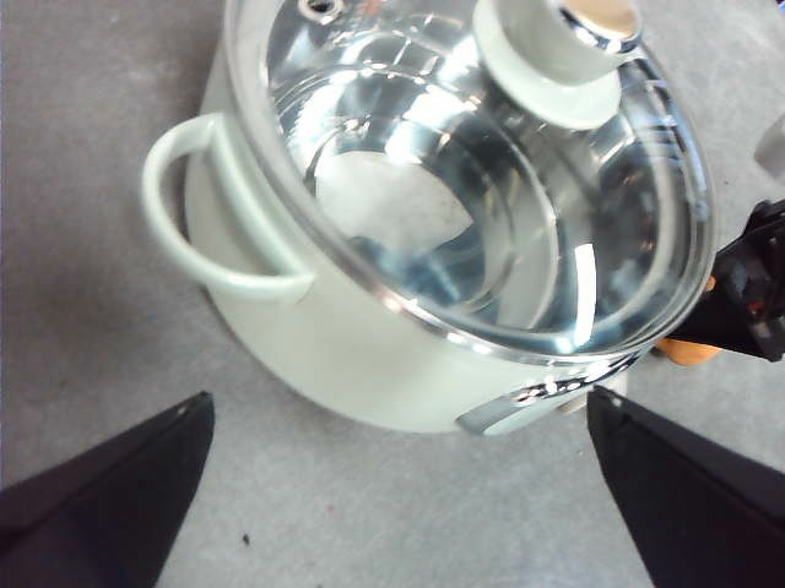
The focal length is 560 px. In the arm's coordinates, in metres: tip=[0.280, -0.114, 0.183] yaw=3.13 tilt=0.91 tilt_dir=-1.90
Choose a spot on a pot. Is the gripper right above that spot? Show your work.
Pot: at (333, 344)
Spot straight below the gripper: (270, 506)
Offset right in the picture ≈ 0.002 m
Offset up in the picture ≈ 0.048 m
Picture right, in the arm's axes = (cos(yaw), sin(yaw)) = (cos(3.13), sin(3.13)) = (-1.000, 0.012)
Picture up, in the arm's axes = (-sin(yaw), cos(yaw)) = (-0.012, -1.000)
Move = offset right * picture right + offset up * picture up = 0.002 * (-1.000, 0.012) + 0.048 * (-0.012, -1.000) = (-0.003, -0.048) m
Goal = tip + move = (0.280, -0.114) + (-0.003, -0.048) = (0.277, -0.162) m
Distance to move = sqrt((-0.003)^2 + (-0.048)^2) = 0.048 m
Lined up (within 0.02 m)? 0.048 >= 0.02, so no
